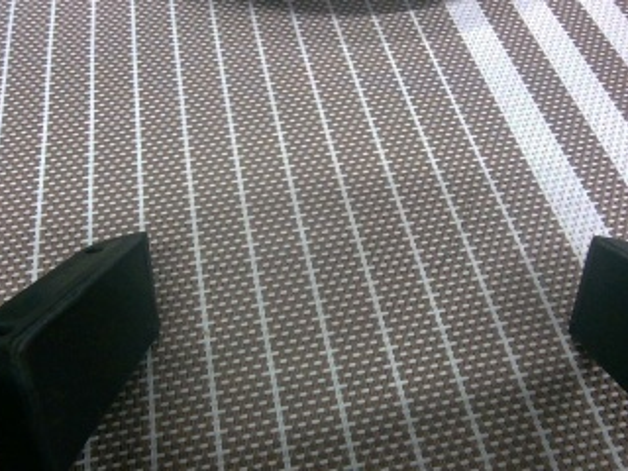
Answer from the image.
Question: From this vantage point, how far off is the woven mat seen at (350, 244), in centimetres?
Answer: ~10.3 cm

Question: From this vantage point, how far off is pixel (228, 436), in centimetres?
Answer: ~8.6 cm

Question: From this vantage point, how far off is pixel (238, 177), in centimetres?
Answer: ~11.2 cm

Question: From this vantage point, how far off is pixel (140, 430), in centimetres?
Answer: ~8.7 cm

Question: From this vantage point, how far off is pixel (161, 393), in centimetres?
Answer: ~9.0 cm

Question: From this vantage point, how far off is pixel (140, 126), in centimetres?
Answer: ~12.0 cm

